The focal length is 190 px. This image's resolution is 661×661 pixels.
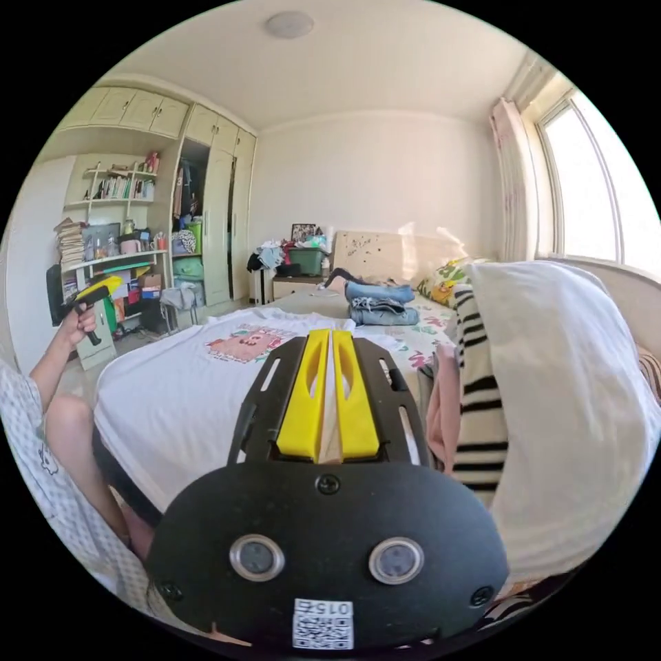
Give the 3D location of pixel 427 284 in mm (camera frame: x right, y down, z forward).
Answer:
(941, -505, 1715)

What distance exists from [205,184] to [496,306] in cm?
356.2

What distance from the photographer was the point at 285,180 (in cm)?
258.9

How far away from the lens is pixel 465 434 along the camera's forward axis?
14.7 cm

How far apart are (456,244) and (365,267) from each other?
4.575 ft

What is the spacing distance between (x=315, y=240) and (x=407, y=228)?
4.378ft

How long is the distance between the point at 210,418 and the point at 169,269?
110.85 inches

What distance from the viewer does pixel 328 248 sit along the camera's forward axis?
2677 mm

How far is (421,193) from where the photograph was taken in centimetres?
213.8

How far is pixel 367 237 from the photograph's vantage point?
256.9 cm

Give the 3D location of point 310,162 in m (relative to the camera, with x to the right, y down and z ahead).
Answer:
(-0.330, -2.799, 2.381)

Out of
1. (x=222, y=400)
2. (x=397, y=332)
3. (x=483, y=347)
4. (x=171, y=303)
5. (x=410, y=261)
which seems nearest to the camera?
(x=483, y=347)

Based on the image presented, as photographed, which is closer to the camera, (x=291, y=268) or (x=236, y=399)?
(x=236, y=399)

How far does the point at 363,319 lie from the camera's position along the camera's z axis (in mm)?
854

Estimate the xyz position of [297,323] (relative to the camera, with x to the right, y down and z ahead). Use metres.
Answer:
(-0.144, -0.057, 0.807)

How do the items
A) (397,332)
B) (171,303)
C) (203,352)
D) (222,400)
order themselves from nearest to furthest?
(222,400), (203,352), (397,332), (171,303)

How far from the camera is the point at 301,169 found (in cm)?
245.9

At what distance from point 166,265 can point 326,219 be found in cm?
242.7

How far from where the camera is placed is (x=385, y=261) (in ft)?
8.457

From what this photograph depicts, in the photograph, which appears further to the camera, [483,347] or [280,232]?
[280,232]

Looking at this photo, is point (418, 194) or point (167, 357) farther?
point (418, 194)

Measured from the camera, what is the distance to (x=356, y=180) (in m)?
2.331

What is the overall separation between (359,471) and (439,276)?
196.7cm
